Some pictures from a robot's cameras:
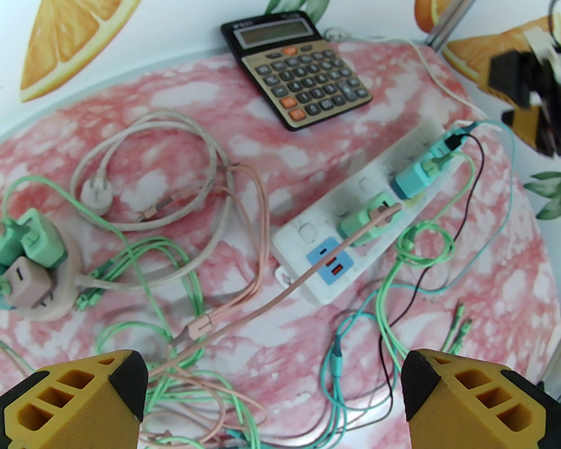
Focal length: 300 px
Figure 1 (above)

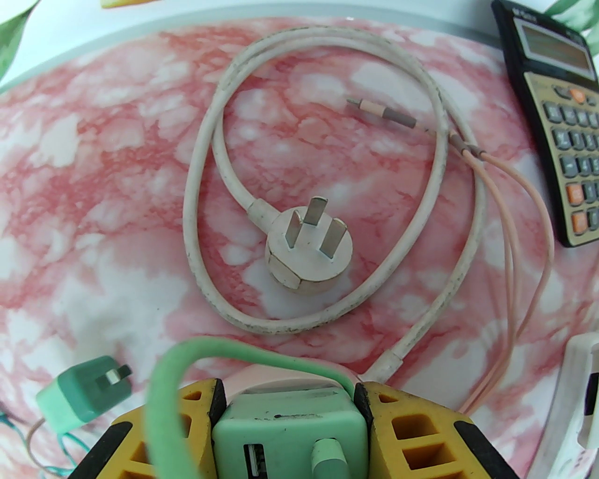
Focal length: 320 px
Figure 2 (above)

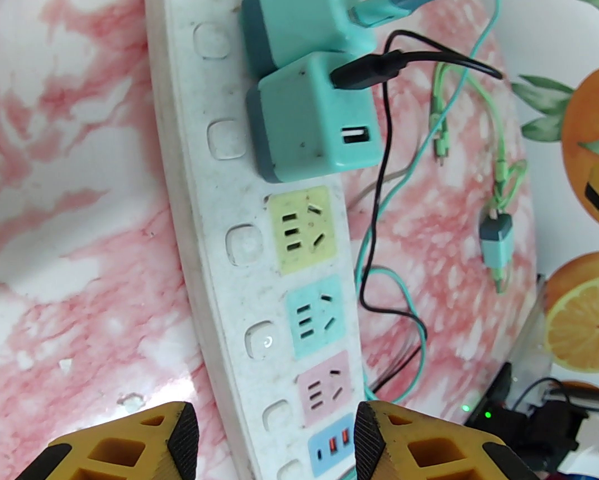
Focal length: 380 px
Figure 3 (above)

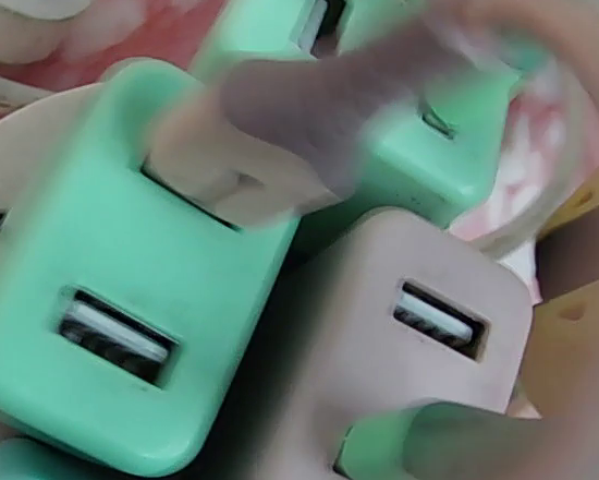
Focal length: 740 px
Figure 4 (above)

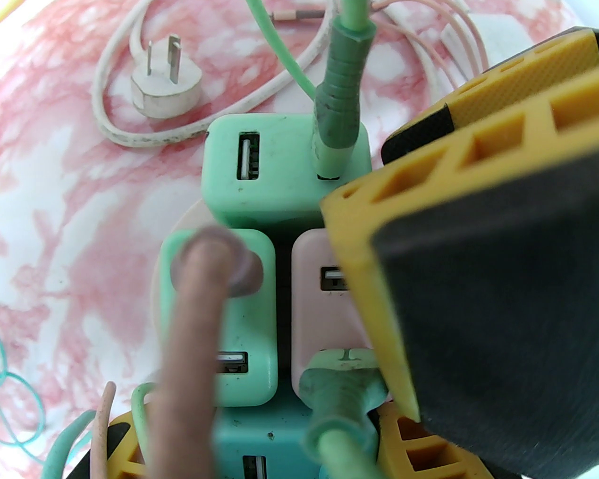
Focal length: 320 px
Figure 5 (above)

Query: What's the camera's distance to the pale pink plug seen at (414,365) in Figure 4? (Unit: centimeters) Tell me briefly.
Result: Roughly 8 cm from the viewpoint.
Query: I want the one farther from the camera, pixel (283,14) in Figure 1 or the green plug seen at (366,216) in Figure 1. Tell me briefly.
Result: Pixel (283,14) in Figure 1 is further away.
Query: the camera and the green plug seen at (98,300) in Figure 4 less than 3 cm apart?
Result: no
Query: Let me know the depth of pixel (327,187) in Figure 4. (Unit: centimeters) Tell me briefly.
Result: Depth: 7 cm.
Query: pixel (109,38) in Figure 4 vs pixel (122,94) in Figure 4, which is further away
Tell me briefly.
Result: I think pixel (109,38) in Figure 4.
